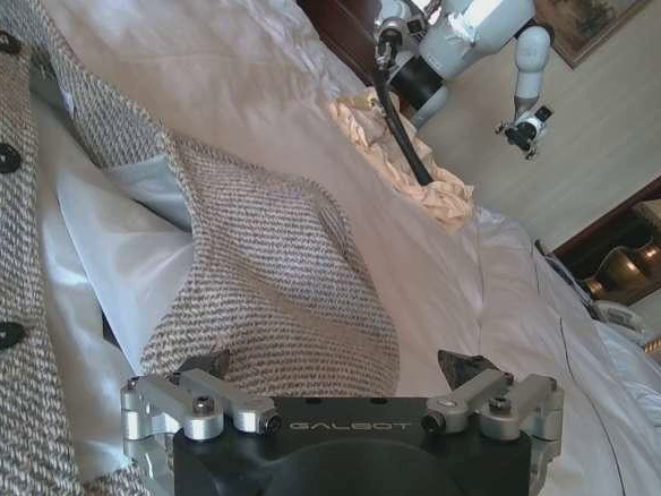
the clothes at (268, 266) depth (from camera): 29.6 cm.
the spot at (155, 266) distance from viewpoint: 26.2 cm.
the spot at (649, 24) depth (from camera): 289.9 cm.
